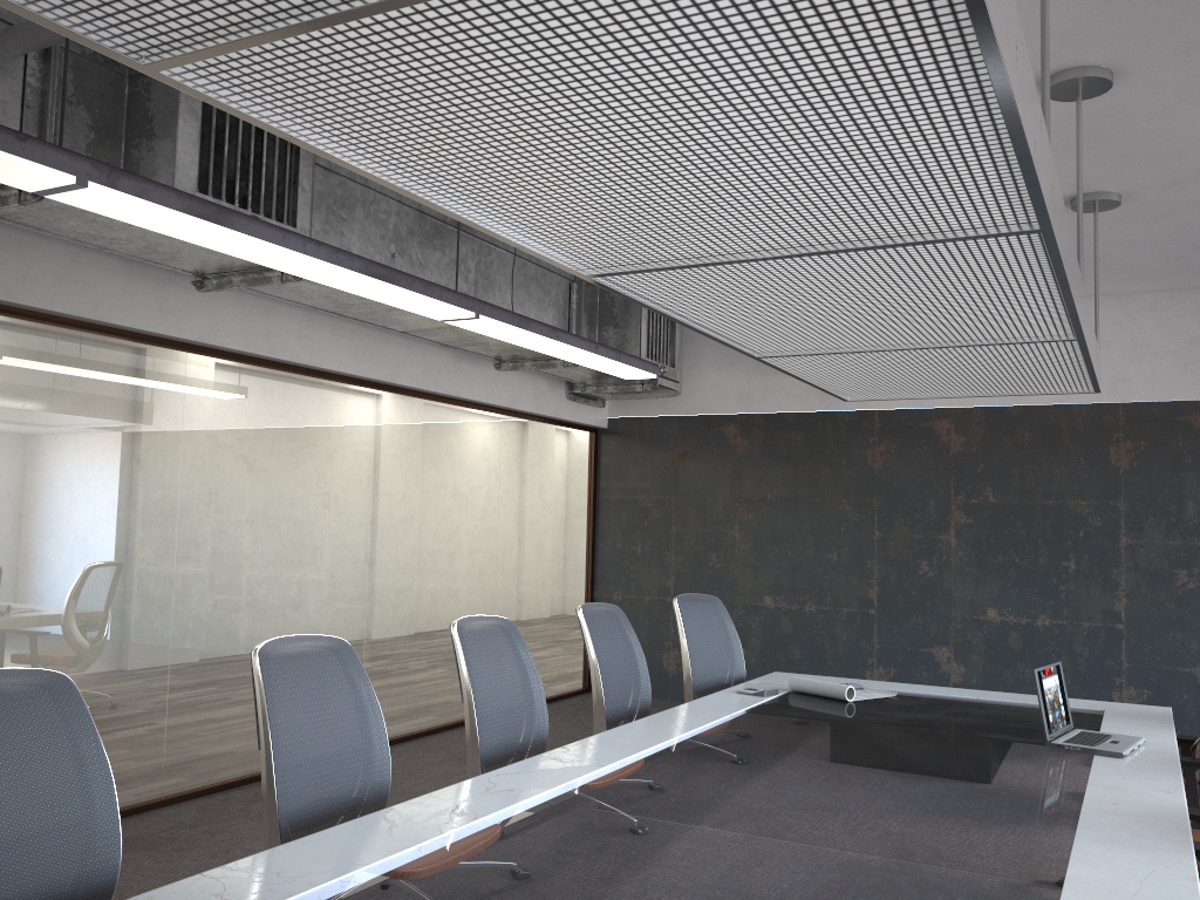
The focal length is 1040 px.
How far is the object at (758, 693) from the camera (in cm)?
488.7
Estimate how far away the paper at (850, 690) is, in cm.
497.8
